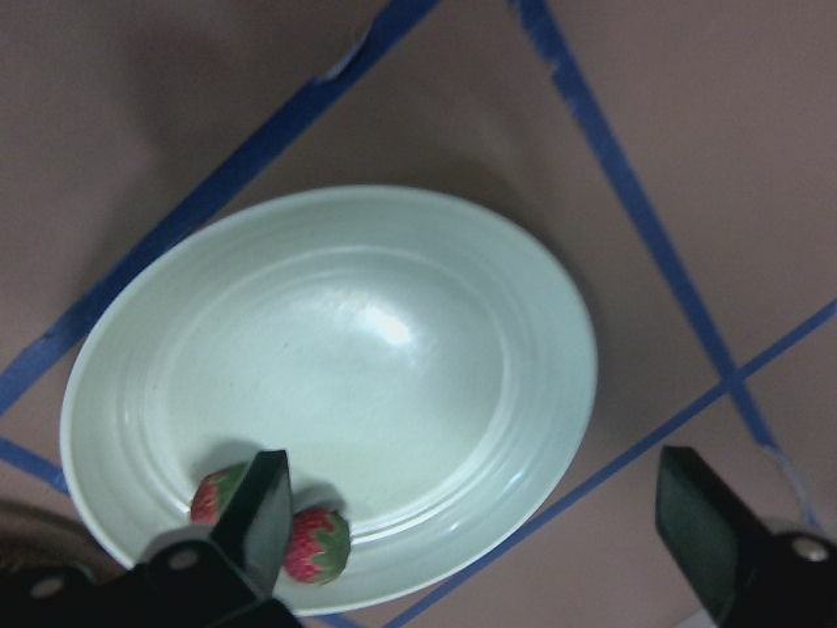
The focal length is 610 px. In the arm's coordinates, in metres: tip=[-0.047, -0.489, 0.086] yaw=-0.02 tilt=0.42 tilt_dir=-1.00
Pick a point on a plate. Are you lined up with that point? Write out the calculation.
Plate: pixel (387, 334)
Going straight down, the gripper lands at: (409, 306)
Offset right in the picture ≈ -0.009 m
Offset up in the picture ≈ -0.011 m
Picture right, in the arm's axes = (cos(yaw), sin(yaw)) = (cos(-0.02), sin(-0.02)) = (1.000, -0.020)
Picture up, in the arm's axes = (-sin(yaw), cos(yaw)) = (0.020, 1.000)
Move = offset right × picture right + offset up × picture up = -0.009 × (1.000, -0.020) + (-0.011) × (0.020, 1.000) = (-0.009, -0.011) m
Goal = tip + move = (-0.047, -0.489) + (-0.009, -0.011) = (-0.056, -0.500) m
Distance to move = √((-0.009)² + (-0.011)²) = 0.014 m
Lined up (within 0.02 m)? 0.014 < 0.02, so yes
